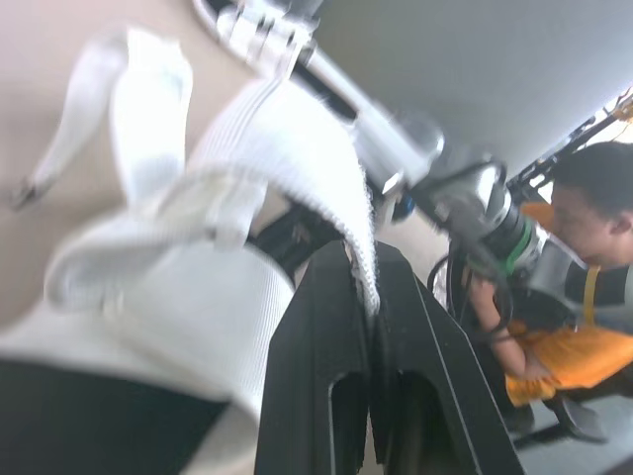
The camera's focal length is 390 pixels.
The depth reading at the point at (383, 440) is 64 mm.
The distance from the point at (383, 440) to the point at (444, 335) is 20 mm.
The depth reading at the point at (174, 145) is 185 mm.
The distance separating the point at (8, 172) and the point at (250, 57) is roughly 349 mm.
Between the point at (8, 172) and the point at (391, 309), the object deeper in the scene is the point at (8, 172).
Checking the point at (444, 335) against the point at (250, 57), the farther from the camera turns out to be the point at (250, 57).
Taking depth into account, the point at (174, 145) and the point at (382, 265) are 147 mm apart.
